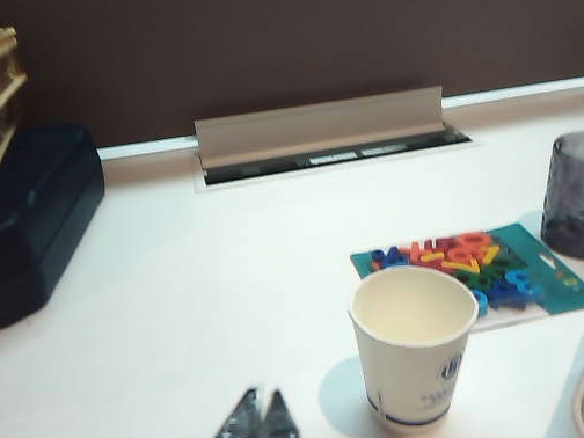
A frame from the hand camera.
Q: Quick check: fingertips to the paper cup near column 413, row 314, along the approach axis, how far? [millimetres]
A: Along where the gripper points, the separation between its tips and the paper cup near column 413, row 314 is 203 millimetres.
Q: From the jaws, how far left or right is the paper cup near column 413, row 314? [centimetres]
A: Relative to the jaws, the side-to-side position of the paper cup near column 413, row 314 is 7 centimetres to the right.
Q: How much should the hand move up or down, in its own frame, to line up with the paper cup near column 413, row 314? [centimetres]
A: For the arm to point straight at the paper cup near column 413, row 314, its up/down shift in gripper coordinates is 15 centimetres down.
